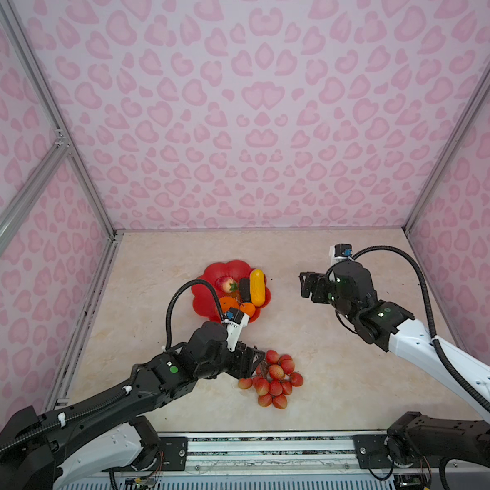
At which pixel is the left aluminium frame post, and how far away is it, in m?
(62, 133), 0.922 m
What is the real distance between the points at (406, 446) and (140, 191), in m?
1.067
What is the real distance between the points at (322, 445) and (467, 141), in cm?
96.7
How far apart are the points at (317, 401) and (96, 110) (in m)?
1.029
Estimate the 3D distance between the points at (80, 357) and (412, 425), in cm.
88.0
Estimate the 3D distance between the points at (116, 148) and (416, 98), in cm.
91.9
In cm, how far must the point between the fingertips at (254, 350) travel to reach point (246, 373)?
9.6
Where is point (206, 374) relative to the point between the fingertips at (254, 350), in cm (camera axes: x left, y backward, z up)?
10.5, 14.0, -0.7
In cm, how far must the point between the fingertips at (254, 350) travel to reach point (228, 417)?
19.2
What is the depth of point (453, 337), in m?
0.991
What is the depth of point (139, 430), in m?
0.650
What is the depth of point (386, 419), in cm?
80.7
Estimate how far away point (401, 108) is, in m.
0.916
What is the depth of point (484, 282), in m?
0.903
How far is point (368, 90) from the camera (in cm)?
88.1
